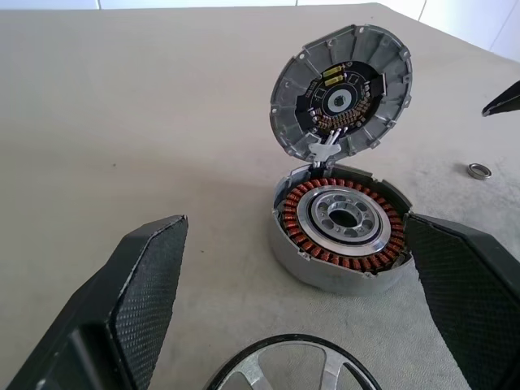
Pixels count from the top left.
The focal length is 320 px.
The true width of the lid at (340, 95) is 7.9 cm.
